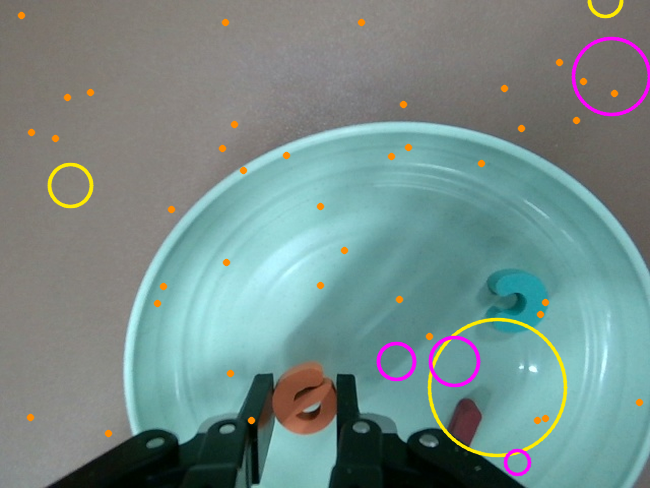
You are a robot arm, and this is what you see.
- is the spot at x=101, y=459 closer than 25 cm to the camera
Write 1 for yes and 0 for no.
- 1
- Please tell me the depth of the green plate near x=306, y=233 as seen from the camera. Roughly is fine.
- About 15 cm.
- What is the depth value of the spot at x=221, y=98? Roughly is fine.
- About 15 cm.
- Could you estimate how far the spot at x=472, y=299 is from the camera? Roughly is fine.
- About 16 cm.
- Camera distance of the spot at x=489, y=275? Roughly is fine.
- About 15 cm.
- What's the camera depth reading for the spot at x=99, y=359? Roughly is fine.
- About 17 cm.
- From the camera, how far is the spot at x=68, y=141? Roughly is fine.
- About 15 cm.
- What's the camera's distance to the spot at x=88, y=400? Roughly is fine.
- About 17 cm.
